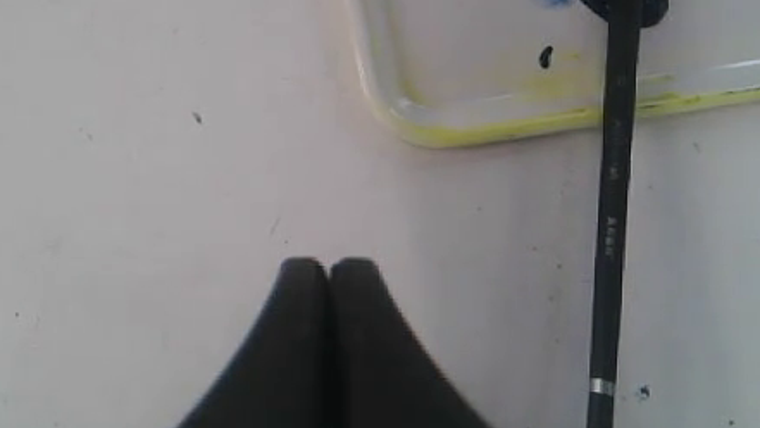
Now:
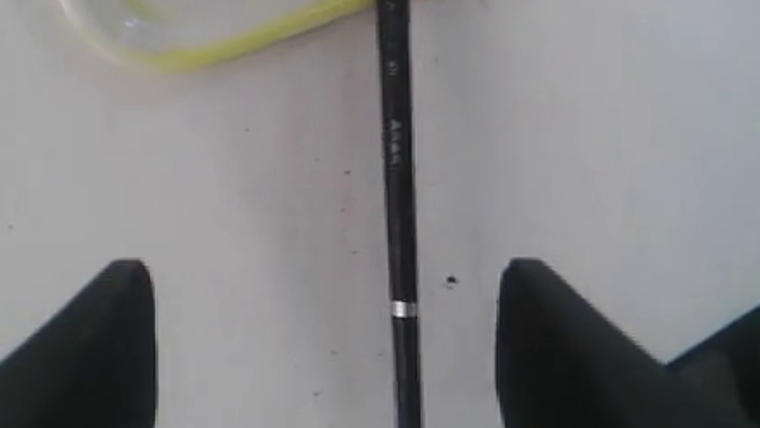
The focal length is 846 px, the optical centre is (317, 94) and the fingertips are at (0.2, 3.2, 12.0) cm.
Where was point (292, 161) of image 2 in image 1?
[512, 243]
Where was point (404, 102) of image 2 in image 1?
[621, 204]
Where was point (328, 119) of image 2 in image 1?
[548, 214]
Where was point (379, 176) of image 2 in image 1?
[589, 270]
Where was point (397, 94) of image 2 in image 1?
[616, 196]
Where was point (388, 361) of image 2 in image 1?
out of view
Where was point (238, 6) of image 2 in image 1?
[487, 105]
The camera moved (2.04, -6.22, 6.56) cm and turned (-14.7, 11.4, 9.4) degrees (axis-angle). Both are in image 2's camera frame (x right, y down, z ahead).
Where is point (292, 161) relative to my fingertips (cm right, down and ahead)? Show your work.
Same point in image 1: (512, 243)
Lens distortion: small
Without the rotation = (512, 243) rotated by (14.7, -11.4, -9.4) degrees = (343, 4)
Parallax in y = 4 − 161 = -157 px
Pixels from centre = 4 − 94 = -90 px
Depth = (focal length × move down − pixels from centre × move ahead) / parallax = (846 × (-6.22) − (-90) × 6.56) / (-157) = (-5262.12 − (-590.4)) / (-157) = -4671.72 / (-157) = 29.8 cm
Right of the camera = (x − centre x) × depth / focal length = (292 − 317) × 29.8 / 846 = -0.9 cm
Down from the camera = (y − centre y) × depth / focal length = (161 − 94) × 29.8 / 846 = 2.4 cm
From the fingertips = (right, down, depth) − fingertips = (-0.9, 2.4, 29.8) − (0.2, 3.2, 12.0) = (-1.1, -0.8, 17.8) cm
If I closed now, would that point be between the fingertips? no
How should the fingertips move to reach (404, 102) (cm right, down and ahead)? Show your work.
Same point in image 1: (621, 204)
Lens distortion: small
Without the rotation = (621, 204) rotated by (14.7, -11.4, -9.4) degrees = (438, -50)
Parallax in y = -50 − 102 = -152 px
Pixels from centre = -50 − 94 = -144 px
Depth = (focal length × move down − pixels from centre × move ahead) / parallax = (846 × (-6.22) − (-144) × 6.56) / (-152) = (-5262.12 − (-944.64)) / (-152) = -4317.48 / (-152) = 28.4 cm
Right of the camera = (x − centre x) × depth / focal length = (404 − 317) × 28.4 / 846 = 2.9 cm
Down from the camera = (y − centre y) × depth / focal length = (102 − 94) × 28.4 / 846 = 0.3 cm
From the fingertips = (right, down, depth) − fingertips = (2.9, 0.3, 28.4) − (0.2, 3.2, 12.0) = (2.7, -2.9, 16.4) cm
If I closed now, would that point be between the fingertips? no
